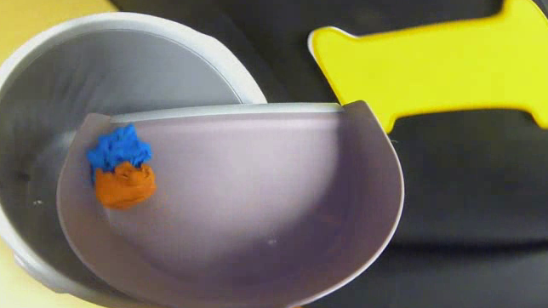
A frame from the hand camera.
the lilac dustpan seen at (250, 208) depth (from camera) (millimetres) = 160
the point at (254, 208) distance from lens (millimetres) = 160
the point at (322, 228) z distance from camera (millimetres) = 158
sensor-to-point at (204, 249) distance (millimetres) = 145
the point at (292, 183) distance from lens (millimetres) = 168
